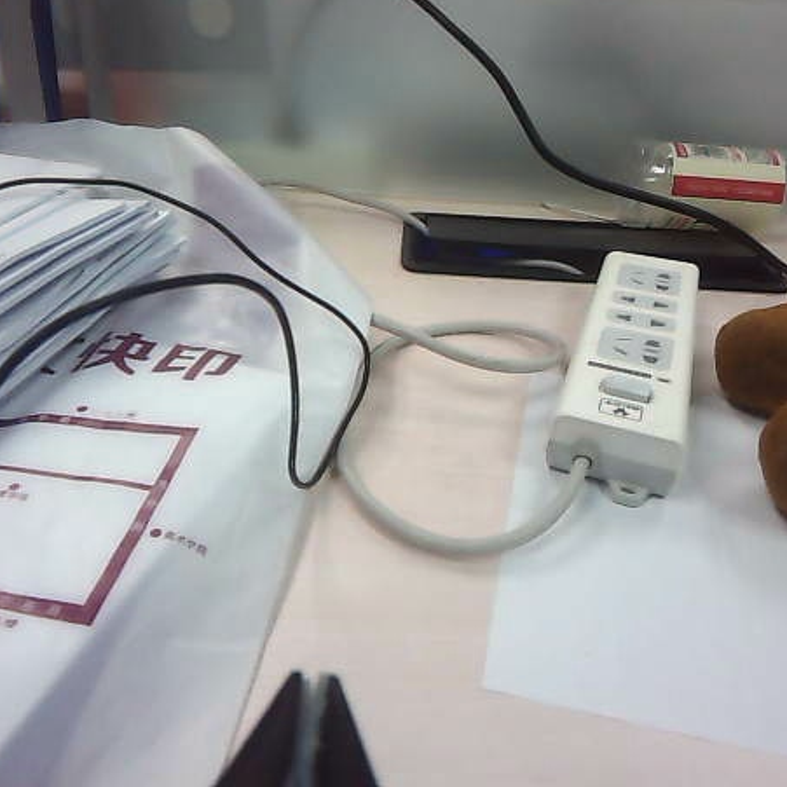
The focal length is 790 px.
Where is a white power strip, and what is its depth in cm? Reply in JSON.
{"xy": [625, 395], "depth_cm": 35.6}
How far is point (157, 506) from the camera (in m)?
0.29
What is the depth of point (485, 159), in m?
0.65
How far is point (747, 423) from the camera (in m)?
0.41
